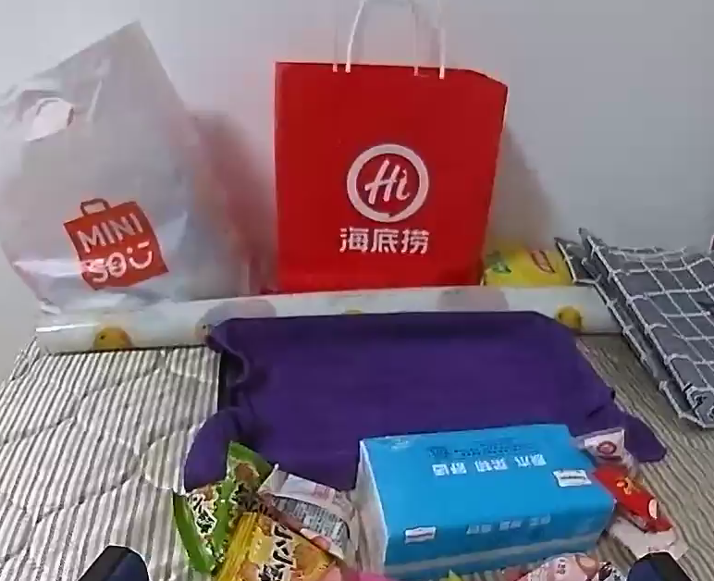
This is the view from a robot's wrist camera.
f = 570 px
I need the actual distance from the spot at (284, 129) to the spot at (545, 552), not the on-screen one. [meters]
About 0.446 m
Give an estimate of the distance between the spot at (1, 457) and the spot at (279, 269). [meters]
About 0.349 m
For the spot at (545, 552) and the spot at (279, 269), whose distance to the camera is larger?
The spot at (279, 269)
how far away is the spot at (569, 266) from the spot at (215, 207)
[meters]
About 0.454 m
